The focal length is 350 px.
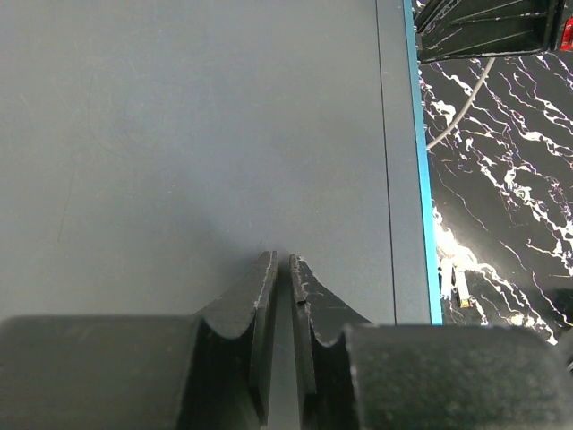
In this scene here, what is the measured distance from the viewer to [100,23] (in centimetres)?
19.0

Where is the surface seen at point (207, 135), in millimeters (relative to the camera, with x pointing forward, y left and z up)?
(172, 40, 41)

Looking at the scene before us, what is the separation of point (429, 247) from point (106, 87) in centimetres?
17.9

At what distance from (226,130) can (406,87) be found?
0.097 metres

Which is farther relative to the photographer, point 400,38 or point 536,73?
point 536,73

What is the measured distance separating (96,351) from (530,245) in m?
0.595

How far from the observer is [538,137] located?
1.756 feet

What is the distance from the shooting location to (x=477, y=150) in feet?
1.732

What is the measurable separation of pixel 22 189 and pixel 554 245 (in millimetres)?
616

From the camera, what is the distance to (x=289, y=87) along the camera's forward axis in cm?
18.1

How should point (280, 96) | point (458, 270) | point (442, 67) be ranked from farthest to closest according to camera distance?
point (442, 67), point (458, 270), point (280, 96)

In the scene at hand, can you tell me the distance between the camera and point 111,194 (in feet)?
0.536

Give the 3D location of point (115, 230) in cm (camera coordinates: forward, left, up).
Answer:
(15.8, 7.9, -0.6)

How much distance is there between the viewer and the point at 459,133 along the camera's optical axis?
0.533 meters

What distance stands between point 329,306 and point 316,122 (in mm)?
113

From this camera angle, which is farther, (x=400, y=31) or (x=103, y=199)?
(x=400, y=31)

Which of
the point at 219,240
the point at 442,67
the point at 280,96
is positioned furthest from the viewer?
the point at 442,67

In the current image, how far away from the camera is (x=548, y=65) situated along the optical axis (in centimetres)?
56.3

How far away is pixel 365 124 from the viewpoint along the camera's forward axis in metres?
0.176

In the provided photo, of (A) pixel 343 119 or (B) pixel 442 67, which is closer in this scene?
(A) pixel 343 119

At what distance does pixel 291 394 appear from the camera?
0.137m

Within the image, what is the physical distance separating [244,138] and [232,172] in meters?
0.019

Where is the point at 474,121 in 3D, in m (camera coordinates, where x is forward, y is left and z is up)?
(0.538, -0.291, 0.150)
